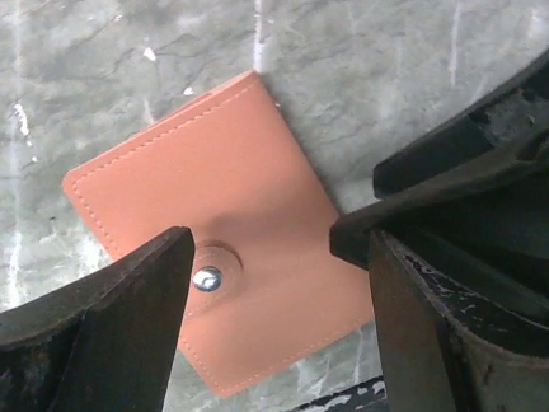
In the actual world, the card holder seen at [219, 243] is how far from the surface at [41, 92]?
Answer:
79 mm
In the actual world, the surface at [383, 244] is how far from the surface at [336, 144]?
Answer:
68 mm
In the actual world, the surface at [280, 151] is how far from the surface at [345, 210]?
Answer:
47 mm
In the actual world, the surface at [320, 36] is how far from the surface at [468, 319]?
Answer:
125 mm
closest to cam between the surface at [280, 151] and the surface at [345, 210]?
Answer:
The surface at [280, 151]
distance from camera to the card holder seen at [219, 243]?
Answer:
174 mm
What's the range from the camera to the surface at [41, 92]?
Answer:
169 mm
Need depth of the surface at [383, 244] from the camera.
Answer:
132 mm
